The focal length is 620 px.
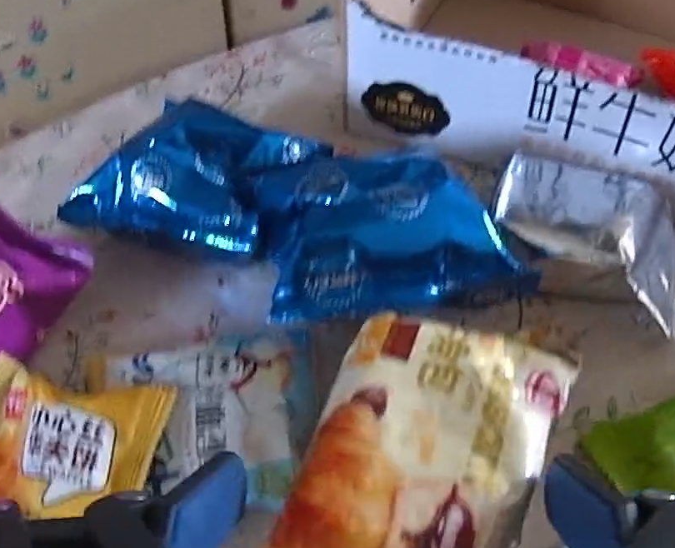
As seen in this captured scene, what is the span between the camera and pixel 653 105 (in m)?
0.218

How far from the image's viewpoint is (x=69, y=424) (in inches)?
7.10

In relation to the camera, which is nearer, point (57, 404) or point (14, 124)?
point (57, 404)

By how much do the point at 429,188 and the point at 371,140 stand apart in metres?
0.103

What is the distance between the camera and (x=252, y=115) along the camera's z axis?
324 millimetres

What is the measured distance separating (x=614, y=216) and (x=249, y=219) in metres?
0.139

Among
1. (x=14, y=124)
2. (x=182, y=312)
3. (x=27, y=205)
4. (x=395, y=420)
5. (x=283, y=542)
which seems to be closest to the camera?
(x=283, y=542)

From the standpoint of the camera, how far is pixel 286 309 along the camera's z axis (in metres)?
0.190

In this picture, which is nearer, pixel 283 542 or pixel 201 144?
pixel 283 542

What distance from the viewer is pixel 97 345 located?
0.746 feet

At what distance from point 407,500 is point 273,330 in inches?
4.73

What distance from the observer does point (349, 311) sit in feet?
0.622

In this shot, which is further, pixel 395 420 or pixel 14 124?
pixel 14 124

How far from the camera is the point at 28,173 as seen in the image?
1.013 feet

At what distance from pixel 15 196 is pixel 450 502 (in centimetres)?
27.9

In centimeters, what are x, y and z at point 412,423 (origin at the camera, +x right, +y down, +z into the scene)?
(1.6, 3.3, 13.3)

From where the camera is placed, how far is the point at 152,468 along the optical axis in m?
0.178

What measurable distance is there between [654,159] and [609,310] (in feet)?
0.229

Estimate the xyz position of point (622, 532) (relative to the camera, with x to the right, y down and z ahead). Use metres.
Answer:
(0.049, 0.044, 0.092)

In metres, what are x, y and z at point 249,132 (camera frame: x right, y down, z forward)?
(-0.036, -0.057, 0.246)

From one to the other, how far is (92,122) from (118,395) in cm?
20.3

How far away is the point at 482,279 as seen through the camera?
7.65 inches

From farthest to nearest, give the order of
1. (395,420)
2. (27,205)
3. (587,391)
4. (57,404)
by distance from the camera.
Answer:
(27,205), (587,391), (57,404), (395,420)
